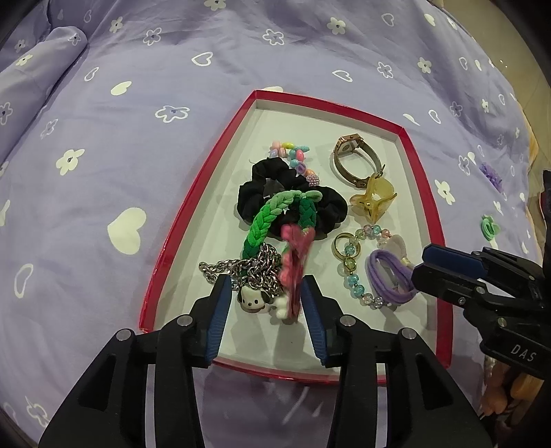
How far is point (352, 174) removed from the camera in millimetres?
193

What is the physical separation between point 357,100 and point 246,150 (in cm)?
21.1

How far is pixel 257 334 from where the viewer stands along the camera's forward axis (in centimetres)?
12.5

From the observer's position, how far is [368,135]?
0.24 m

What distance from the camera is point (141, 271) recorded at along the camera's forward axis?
0.13 meters

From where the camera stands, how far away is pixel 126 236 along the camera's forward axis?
0.14 metres

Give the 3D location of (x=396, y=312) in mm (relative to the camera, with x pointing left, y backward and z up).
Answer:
(-102, -133, -67)

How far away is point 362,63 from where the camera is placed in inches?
12.01

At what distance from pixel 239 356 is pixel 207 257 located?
0.07 m

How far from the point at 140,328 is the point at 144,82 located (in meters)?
0.33

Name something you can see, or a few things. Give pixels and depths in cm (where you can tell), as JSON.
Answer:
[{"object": "green trinket", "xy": [489, 226]}, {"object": "purple flowered bedspread", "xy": [137, 103], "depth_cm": 21.3}, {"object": "purple trinket", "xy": [490, 175]}, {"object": "blurred pink hair clip", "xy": [296, 262], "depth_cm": 12.9}, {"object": "red-rimmed tray", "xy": [193, 210], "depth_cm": 15.2}, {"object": "watch", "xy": [354, 158], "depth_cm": 21.7}]

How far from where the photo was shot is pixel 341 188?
19.3 centimetres

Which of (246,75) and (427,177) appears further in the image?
(246,75)

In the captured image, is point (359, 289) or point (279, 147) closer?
point (359, 289)

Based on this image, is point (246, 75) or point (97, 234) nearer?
point (97, 234)

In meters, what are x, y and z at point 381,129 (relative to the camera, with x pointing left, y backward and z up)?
(-0.159, -0.239, 0.133)

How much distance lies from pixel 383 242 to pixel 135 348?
0.599ft

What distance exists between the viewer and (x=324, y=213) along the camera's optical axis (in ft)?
0.51
